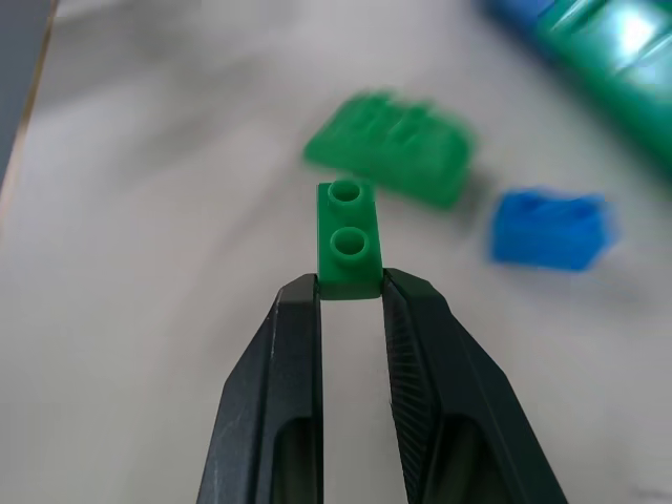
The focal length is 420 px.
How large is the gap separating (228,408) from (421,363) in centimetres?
3.1

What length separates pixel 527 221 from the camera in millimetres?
136

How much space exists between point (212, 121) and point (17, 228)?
3.86 inches

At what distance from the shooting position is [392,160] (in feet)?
0.525

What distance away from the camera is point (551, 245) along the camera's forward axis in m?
0.138

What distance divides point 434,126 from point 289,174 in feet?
0.214

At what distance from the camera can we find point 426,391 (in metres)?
0.063

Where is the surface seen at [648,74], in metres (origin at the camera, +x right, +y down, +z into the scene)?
(0.123, -0.069, 0.160)

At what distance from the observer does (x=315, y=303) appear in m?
0.080

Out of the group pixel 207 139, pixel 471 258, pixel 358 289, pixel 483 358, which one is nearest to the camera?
pixel 483 358

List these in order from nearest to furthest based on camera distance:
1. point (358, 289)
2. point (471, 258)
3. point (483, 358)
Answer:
point (483, 358)
point (358, 289)
point (471, 258)

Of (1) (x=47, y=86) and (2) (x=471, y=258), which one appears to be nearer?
(2) (x=471, y=258)

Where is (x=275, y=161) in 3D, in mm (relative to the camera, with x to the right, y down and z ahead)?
(-25, -41, 191)

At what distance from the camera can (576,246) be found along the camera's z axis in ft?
0.447

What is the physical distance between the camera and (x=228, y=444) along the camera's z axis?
57 mm

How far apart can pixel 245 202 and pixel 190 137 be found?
0.177ft

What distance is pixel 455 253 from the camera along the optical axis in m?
0.156

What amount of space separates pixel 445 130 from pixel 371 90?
0.063 meters

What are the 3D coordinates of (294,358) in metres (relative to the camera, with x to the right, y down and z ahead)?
(-0.006, 0.017, 0.066)

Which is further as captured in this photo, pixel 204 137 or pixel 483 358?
pixel 204 137

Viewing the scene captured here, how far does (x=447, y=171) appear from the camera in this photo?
15.8 cm

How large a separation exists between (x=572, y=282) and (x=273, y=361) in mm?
123
